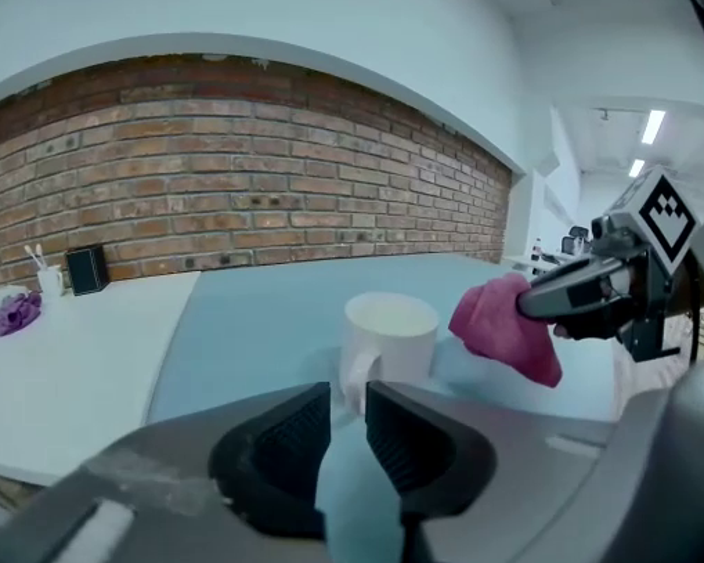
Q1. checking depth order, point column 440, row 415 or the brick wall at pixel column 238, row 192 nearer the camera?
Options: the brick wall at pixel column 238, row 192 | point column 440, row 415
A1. point column 440, row 415

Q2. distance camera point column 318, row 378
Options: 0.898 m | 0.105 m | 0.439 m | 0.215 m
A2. 0.215 m

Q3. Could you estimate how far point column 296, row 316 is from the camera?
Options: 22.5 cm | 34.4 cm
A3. 34.4 cm

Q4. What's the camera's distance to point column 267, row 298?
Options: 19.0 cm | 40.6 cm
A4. 40.6 cm

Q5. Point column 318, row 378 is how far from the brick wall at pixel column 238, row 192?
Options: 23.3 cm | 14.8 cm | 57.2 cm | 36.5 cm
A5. 57.2 cm

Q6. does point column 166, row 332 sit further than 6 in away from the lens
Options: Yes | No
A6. Yes

